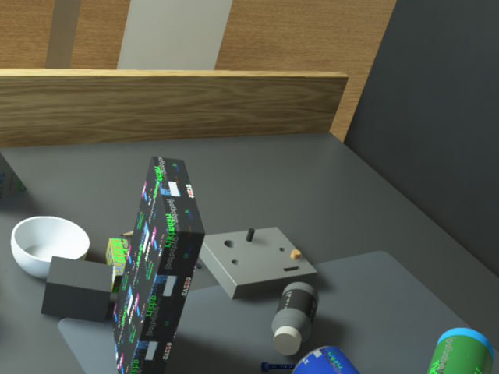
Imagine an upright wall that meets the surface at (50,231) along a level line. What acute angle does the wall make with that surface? 18 deg
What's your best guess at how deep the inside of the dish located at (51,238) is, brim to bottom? 3.3 cm
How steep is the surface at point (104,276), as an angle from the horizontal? 0 deg
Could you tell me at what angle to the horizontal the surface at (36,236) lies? 63 deg
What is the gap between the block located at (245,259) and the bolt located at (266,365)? 11.1 cm
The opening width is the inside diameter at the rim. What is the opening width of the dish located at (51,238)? 8.3 cm
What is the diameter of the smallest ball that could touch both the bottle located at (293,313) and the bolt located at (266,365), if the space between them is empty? 1.1 cm
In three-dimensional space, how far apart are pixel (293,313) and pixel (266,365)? 7.0 cm
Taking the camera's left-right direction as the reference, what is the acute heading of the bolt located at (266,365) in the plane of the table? 16 deg
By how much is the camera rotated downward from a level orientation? 29 deg
